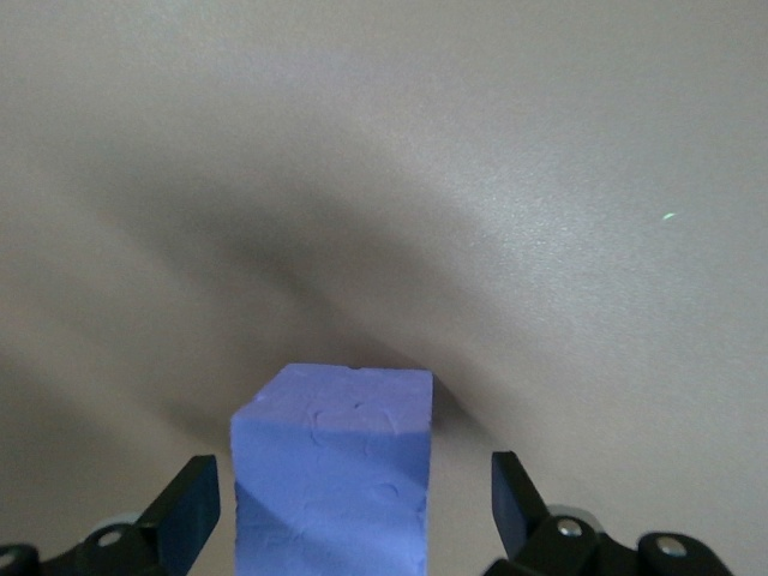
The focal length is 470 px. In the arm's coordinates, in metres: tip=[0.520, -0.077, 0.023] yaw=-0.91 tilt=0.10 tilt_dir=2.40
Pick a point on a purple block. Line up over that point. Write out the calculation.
Purple block: pixel (335, 469)
Where the gripper would land: (356, 459)
Offset right in the image ≈ 0.000 m
Offset up in the image ≈ 0.014 m (measured in the arm's xy plane; from this camera angle, the point appears below the landing spot)
Image right, in the arm's axes = (cos(yaw), sin(yaw)) = (cos(-0.91), sin(-0.91)) = (0.614, -0.790)
Image up, in the arm's axes = (-sin(yaw), cos(yaw)) = (0.790, 0.614)
Move = offset right × image right + offset up × image up = 0.000 × (0.614, -0.790) + 0.014 × (0.790, 0.614) = (0.011, 0.009) m
Target = tip + move = (0.520, -0.077) + (0.011, 0.009) = (0.531, -0.068) m
Length of the move = √(0.011² + 0.009²) = 0.014 m
Lined up before moving (within 0.02 m)? 0.014 < 0.02, so yes
